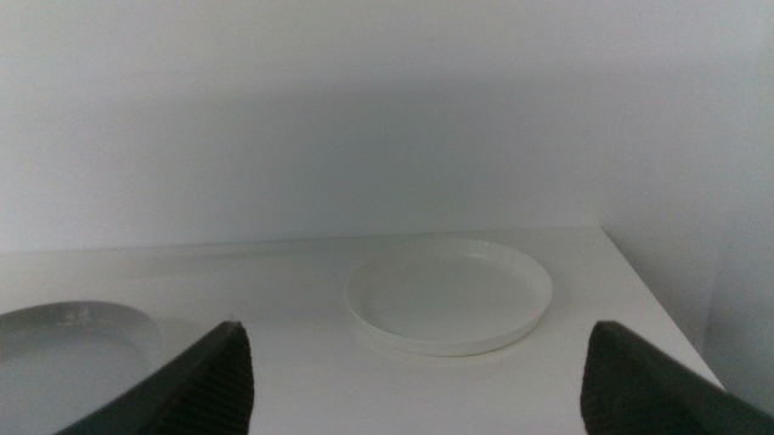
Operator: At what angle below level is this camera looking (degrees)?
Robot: 22
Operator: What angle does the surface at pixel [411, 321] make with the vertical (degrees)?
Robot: 89
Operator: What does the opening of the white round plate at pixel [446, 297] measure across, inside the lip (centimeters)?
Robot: 17.5
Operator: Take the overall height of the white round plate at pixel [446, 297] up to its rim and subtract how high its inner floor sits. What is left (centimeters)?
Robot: 1.5
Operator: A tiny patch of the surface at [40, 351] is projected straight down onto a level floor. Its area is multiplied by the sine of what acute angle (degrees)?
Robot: 88
